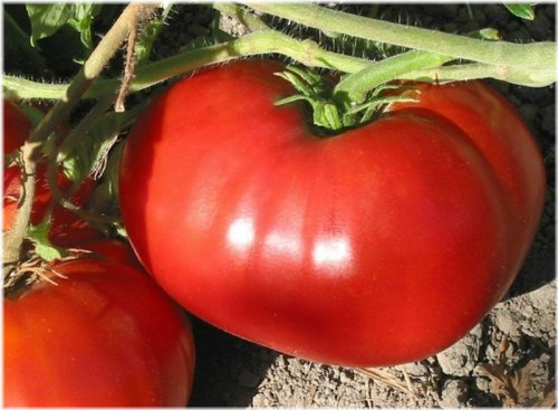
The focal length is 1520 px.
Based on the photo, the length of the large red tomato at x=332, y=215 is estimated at 115 mm.
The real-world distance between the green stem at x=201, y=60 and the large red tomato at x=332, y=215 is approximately 64 mm.
